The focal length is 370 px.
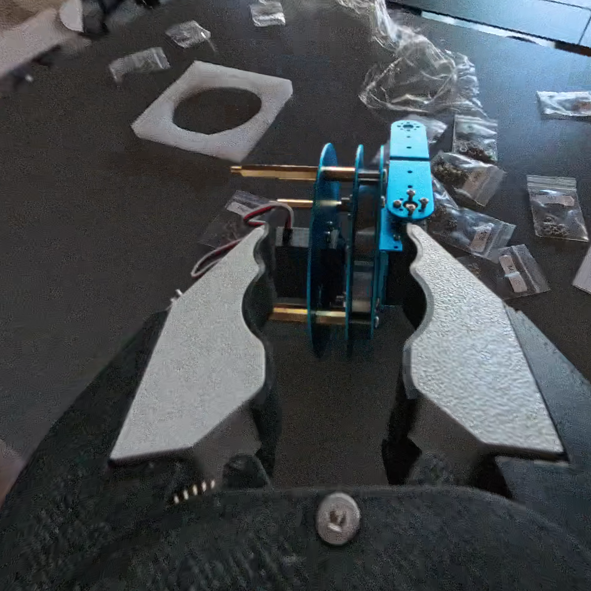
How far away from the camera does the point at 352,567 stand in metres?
0.049

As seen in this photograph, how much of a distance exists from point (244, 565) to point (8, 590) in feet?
0.101

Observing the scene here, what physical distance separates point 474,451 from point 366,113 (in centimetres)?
36.1

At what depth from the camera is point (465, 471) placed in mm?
66

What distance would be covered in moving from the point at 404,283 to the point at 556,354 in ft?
0.292

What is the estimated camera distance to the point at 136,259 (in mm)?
306

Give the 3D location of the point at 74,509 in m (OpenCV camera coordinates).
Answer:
(-0.031, 0.031, 0.063)

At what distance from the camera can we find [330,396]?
0.774 feet

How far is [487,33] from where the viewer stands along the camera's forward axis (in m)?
0.395

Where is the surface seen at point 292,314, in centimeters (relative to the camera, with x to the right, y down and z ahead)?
(0.1, 0.8, 17.8)

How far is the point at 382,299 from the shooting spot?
174 millimetres

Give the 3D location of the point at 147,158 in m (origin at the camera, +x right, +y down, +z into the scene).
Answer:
(-0.134, -0.131, 0.360)

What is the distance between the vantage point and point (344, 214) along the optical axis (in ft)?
0.914

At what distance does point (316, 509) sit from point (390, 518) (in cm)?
1.0

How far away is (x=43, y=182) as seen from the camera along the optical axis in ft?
1.184

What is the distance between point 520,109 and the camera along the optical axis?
327mm
